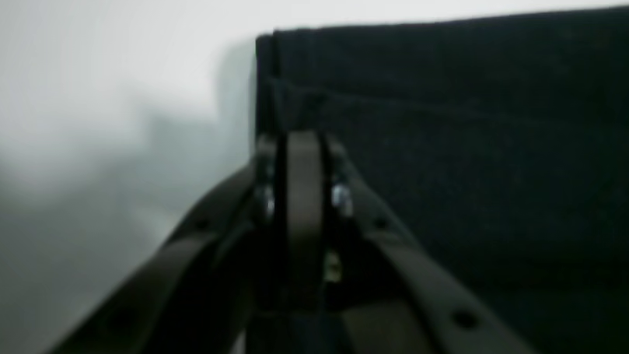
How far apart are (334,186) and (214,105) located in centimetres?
12.6

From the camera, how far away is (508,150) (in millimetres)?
176

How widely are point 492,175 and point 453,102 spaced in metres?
0.041

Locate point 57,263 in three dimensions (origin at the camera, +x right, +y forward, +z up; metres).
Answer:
(-0.132, 0.212, -0.044)

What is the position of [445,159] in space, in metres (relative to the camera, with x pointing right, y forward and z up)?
(0.053, 0.175, 0.007)

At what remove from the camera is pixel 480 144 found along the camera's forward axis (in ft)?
0.579

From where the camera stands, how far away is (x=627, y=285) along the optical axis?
0.169m

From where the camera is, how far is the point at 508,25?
201 mm

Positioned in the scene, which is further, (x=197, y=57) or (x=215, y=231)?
(x=197, y=57)

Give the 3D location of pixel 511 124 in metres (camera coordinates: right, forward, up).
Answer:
(0.081, 0.178, 0.022)

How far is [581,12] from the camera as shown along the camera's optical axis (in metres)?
0.198

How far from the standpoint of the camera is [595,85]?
0.642 ft

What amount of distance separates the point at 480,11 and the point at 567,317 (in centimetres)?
13.7

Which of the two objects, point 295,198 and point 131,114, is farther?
point 131,114

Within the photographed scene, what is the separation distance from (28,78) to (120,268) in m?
0.113

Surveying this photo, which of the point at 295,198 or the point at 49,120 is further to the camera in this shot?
the point at 49,120

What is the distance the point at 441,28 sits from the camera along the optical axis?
20.1 centimetres

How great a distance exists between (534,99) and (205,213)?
171 mm

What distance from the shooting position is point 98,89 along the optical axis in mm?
213

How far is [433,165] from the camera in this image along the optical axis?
0.573ft
